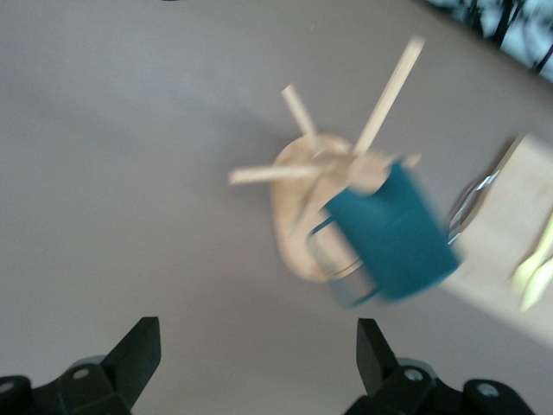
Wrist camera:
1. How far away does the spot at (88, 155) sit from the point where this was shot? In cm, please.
Roughly 48 centimeters.
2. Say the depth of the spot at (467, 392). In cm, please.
Roughly 10 centimeters.
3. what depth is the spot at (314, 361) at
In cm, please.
Roughly 55 centimeters.
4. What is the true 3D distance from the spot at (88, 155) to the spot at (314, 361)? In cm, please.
Roughly 47 centimeters.
